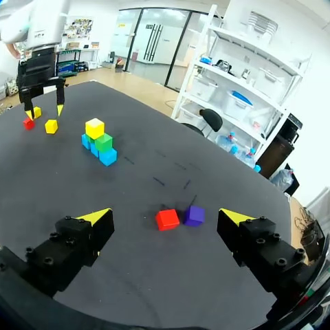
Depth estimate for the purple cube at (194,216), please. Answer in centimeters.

25.7

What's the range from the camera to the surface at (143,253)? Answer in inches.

8.3

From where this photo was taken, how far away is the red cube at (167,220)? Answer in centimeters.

23.8

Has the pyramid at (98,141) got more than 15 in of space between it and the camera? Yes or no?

No

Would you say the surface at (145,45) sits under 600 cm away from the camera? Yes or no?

Yes

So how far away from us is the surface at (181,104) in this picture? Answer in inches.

65.2

